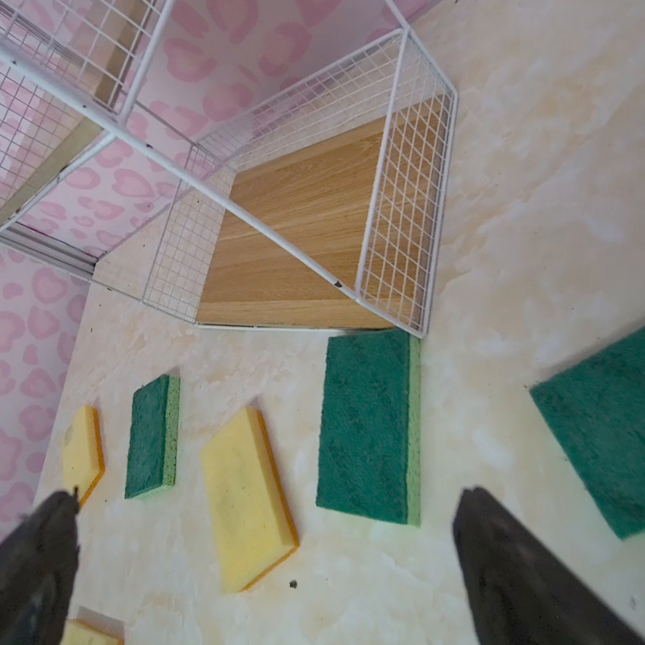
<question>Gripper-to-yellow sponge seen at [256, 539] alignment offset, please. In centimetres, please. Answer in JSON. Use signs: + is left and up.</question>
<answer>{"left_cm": 0.3, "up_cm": -23.8}</answer>
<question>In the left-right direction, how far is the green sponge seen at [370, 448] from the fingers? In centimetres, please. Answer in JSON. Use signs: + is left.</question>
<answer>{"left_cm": -7.3}</answer>
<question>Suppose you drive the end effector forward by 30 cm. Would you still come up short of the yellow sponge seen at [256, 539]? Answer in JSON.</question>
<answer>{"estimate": false}</answer>
